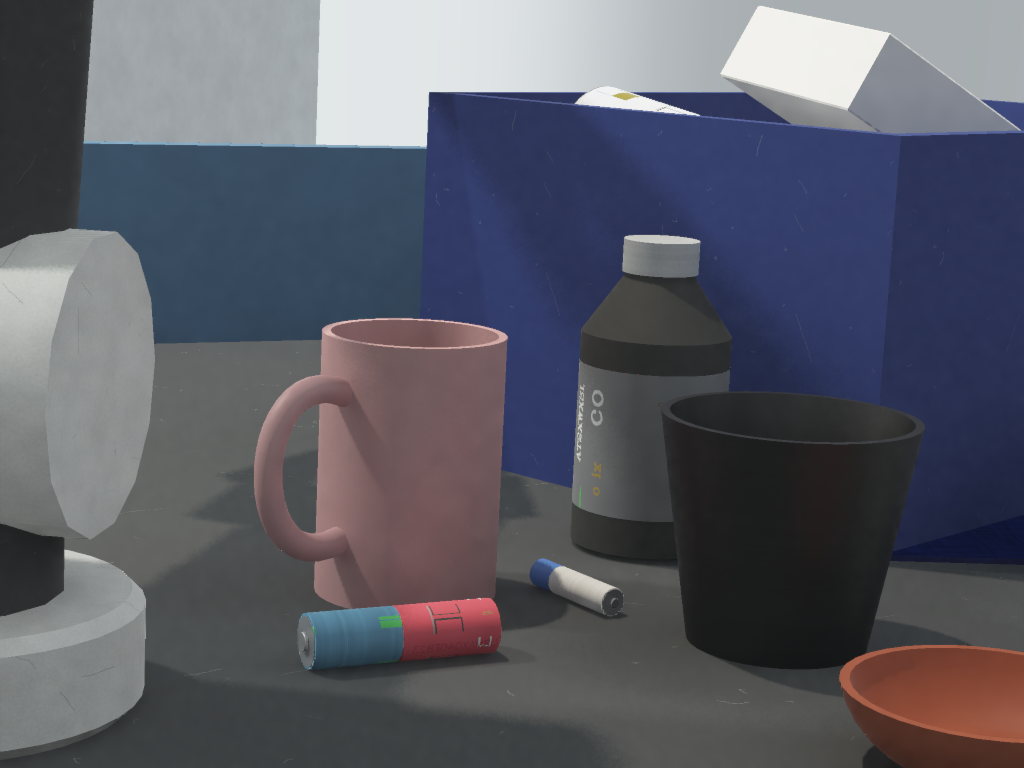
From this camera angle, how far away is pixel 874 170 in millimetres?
815

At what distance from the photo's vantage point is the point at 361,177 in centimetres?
132.9

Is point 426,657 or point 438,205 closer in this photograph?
point 426,657

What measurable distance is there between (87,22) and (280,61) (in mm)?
5324

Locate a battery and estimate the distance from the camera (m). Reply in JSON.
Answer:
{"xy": [577, 587], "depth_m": 0.756}

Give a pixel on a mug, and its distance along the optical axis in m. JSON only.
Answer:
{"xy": [396, 462], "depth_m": 0.728}

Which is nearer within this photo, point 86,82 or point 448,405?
point 86,82

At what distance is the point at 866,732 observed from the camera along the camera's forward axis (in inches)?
23.52

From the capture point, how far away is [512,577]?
79.3 cm

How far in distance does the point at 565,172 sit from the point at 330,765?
396mm

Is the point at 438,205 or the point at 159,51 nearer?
the point at 438,205

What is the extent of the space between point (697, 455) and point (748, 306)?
186 millimetres

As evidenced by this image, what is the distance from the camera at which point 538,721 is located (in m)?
0.637

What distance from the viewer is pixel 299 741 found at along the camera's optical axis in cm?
61.0

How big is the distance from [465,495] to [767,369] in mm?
178

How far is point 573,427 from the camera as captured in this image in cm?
93.8

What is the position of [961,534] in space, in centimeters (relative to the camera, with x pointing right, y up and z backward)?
(18.9, -6.3, -88.2)

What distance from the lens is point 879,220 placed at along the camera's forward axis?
81.6cm

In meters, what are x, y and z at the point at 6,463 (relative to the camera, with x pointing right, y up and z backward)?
(-0.137, -0.022, -0.570)
